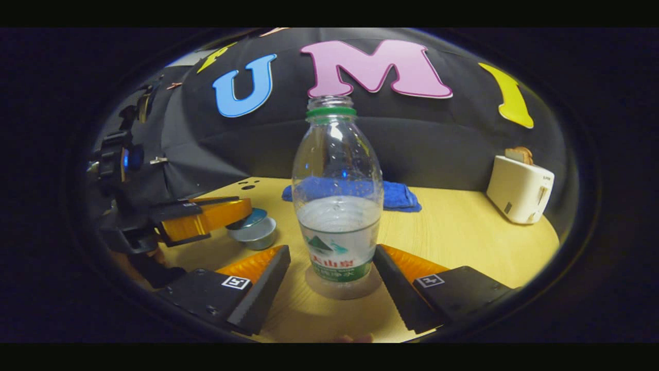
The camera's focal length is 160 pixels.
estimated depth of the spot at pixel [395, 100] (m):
0.308
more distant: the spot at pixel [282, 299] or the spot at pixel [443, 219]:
spot at pixel [443, 219]
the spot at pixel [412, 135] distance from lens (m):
0.366
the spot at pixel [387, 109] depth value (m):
0.338
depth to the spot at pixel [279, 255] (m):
0.124
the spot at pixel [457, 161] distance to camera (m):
0.349
